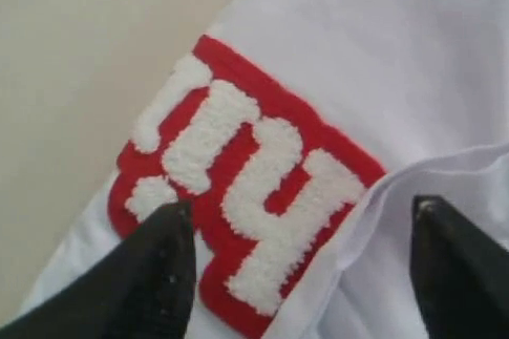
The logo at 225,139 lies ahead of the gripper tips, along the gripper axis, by 8.2cm.
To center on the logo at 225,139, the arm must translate left.
